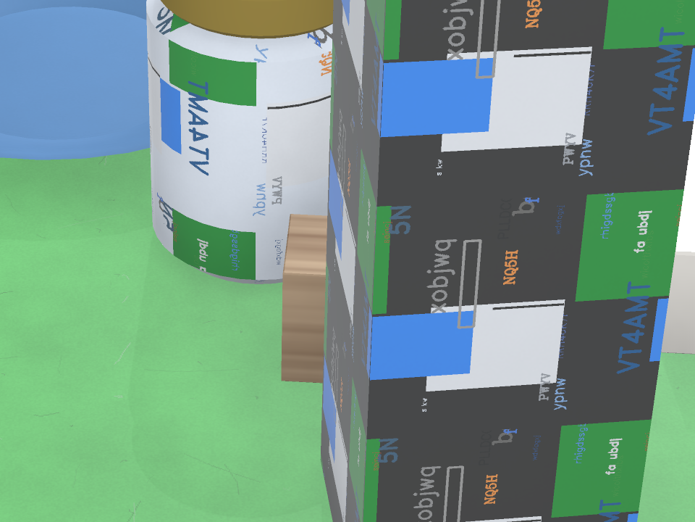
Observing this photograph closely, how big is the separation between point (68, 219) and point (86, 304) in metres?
0.045

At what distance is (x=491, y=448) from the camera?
1.701ft

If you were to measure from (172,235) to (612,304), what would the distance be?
20.7 centimetres

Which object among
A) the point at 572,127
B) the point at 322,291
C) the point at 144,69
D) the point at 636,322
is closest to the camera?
the point at 572,127

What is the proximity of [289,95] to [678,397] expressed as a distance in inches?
5.56

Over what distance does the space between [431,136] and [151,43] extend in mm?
196

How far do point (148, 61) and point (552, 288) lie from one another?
0.200 m

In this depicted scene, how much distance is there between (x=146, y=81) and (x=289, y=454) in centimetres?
19.6

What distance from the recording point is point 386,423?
50.9 centimetres

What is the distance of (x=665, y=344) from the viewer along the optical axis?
649 mm

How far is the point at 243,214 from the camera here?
652 mm

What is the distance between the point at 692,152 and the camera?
0.673 m

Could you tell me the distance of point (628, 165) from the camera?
0.476m

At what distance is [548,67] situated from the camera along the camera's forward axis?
18.06 inches

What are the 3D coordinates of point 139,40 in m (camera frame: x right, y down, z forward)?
(-0.074, -0.078, 0.783)

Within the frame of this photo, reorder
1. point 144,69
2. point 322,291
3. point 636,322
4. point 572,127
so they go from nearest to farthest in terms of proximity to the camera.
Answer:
point 572,127, point 636,322, point 322,291, point 144,69

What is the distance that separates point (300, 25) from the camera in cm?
62.0

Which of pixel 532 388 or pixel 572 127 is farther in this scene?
pixel 532 388

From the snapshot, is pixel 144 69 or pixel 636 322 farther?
pixel 144 69

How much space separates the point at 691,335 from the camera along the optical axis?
64.7cm

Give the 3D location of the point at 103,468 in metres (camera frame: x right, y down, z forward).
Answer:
(-0.067, 0.057, 0.603)

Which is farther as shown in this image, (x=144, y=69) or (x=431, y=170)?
(x=144, y=69)

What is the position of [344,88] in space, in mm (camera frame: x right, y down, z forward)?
(-1, -40, 514)
